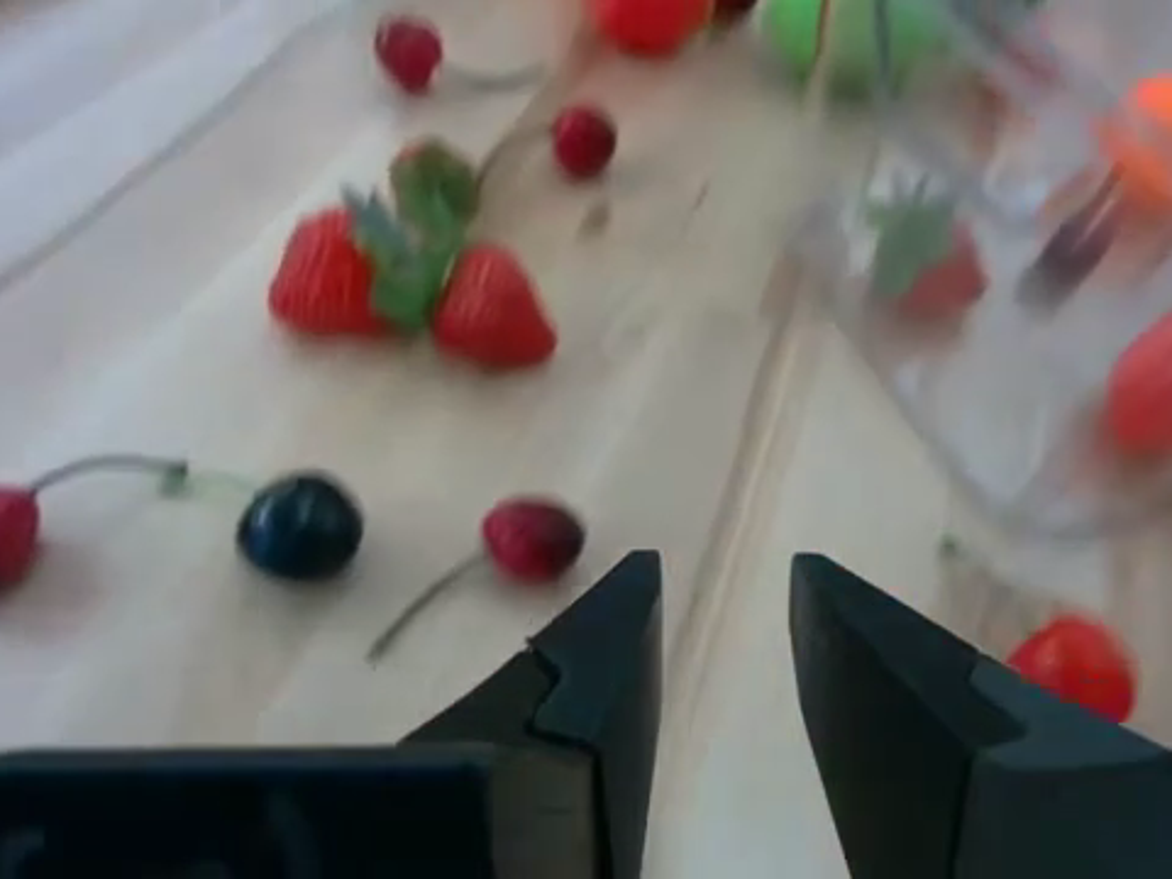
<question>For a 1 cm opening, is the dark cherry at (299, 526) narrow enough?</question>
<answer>No</answer>
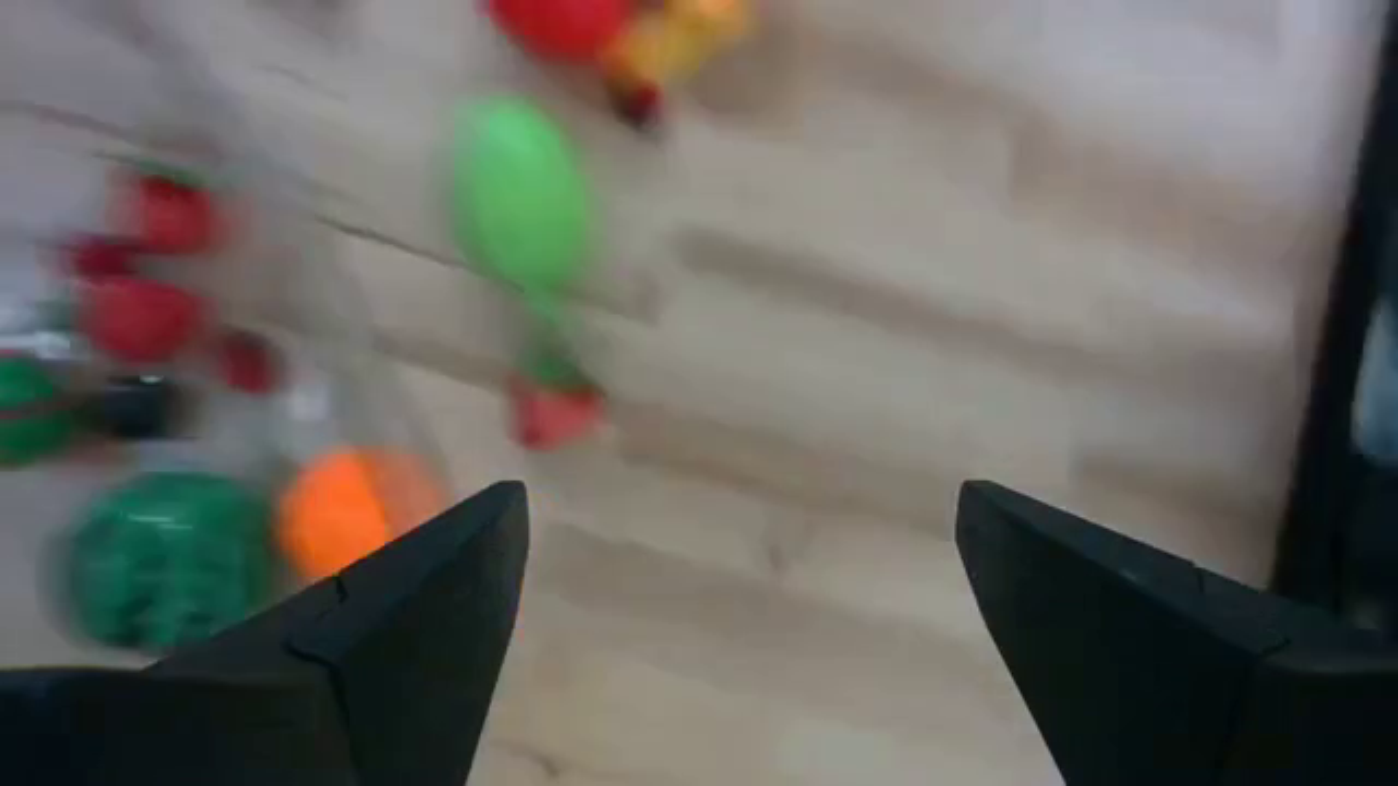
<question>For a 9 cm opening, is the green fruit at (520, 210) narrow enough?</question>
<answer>Yes</answer>
